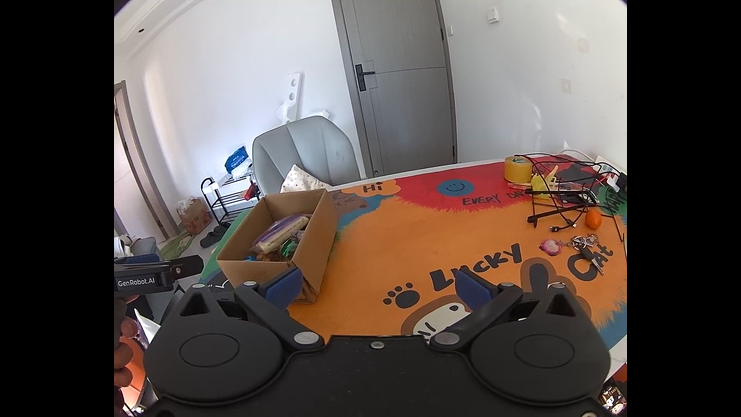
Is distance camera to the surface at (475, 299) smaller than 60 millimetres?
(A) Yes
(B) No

B

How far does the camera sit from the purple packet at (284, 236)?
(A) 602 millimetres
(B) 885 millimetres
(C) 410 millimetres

C

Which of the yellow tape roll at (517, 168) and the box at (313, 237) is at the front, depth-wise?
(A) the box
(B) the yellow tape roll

A

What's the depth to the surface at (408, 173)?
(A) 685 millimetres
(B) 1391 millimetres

A

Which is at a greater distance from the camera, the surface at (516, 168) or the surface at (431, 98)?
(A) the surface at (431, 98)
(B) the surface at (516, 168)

A

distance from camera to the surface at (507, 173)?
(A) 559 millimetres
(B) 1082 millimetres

A

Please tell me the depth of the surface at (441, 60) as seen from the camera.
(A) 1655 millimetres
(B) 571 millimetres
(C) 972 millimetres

A

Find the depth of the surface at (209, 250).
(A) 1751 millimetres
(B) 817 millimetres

A

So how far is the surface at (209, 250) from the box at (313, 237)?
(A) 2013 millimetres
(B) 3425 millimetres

A

